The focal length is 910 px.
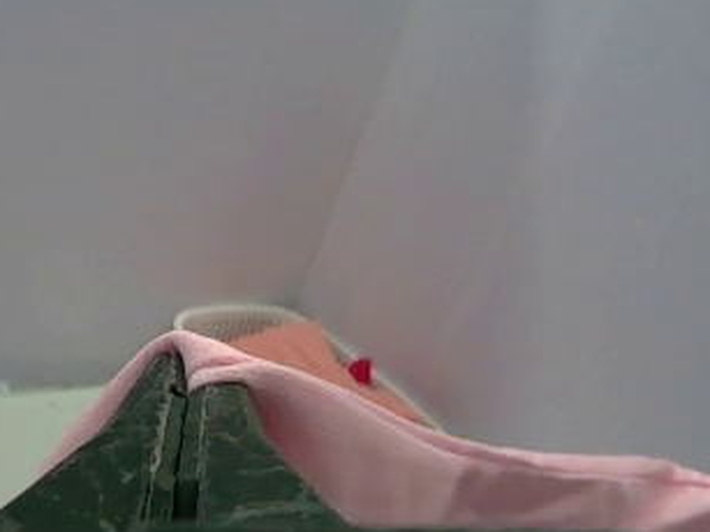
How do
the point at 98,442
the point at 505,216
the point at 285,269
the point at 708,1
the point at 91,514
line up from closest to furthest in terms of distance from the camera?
1. the point at 91,514
2. the point at 98,442
3. the point at 708,1
4. the point at 505,216
5. the point at 285,269

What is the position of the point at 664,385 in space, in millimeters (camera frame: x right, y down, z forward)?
(302, 118, 941)

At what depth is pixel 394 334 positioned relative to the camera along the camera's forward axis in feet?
3.848

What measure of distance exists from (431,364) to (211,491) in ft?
3.457

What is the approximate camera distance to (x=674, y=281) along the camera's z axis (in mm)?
933

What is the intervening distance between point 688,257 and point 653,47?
210mm

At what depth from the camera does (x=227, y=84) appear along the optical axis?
102.7 centimetres

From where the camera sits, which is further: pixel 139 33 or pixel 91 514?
pixel 139 33

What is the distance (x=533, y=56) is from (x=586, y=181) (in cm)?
15.4

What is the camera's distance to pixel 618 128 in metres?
0.971

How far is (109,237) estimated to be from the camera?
1021 millimetres

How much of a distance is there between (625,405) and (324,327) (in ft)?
1.413

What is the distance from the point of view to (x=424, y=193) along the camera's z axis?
3.740 feet

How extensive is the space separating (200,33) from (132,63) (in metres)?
0.084

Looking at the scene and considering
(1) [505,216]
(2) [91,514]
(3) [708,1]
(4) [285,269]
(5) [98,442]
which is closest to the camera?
(2) [91,514]

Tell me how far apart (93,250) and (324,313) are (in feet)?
1.183

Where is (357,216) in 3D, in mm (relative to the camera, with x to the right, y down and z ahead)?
(0, -65, 1214)

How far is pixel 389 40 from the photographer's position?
1.158 metres

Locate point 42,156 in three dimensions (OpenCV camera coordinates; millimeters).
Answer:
(-324, -114, 912)

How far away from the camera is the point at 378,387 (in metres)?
1.161

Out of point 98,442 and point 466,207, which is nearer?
point 98,442

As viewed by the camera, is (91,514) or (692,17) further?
(692,17)

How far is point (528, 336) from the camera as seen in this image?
1.043 metres
